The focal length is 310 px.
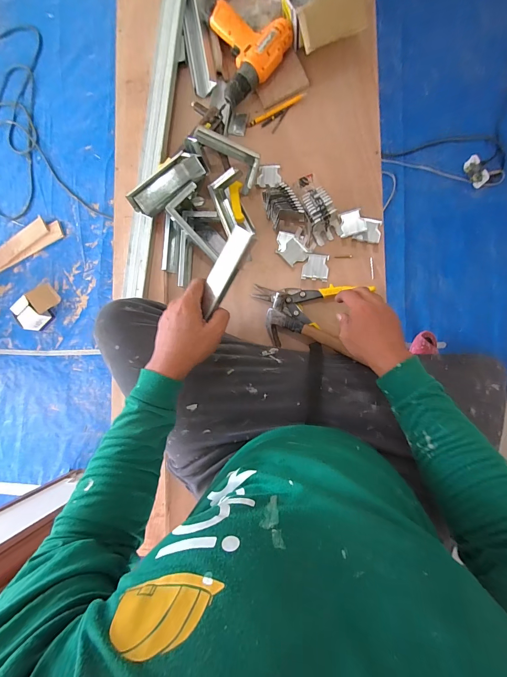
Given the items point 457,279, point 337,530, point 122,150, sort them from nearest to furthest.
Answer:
1. point 337,530
2. point 122,150
3. point 457,279

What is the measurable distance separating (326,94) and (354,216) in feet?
0.91

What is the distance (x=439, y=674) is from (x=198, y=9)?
103.1 centimetres

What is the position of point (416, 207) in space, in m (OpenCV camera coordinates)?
(0.667, -0.536, 1.250)

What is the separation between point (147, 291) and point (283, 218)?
331 mm

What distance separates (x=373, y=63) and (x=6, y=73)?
199.9 cm

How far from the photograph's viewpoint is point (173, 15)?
0.68m

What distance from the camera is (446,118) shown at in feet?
4.25

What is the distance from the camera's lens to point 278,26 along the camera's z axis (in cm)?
61.5

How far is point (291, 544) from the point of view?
22.7cm

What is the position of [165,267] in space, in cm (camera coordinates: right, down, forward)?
(-19.1, -15.4, 66.4)

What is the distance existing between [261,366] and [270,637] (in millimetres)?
371

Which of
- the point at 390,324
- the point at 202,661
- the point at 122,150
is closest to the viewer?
the point at 202,661

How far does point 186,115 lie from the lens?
723mm

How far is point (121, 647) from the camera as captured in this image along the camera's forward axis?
0.536ft

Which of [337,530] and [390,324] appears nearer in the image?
[337,530]

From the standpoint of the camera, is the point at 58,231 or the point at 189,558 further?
the point at 58,231

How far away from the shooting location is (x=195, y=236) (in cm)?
61.8

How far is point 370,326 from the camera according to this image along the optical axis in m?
0.44

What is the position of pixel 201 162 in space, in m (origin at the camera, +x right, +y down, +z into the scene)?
(-0.105, -0.352, 0.612)

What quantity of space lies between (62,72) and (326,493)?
2.21 metres

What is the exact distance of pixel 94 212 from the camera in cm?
153.7

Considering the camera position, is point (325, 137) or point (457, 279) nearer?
point (325, 137)
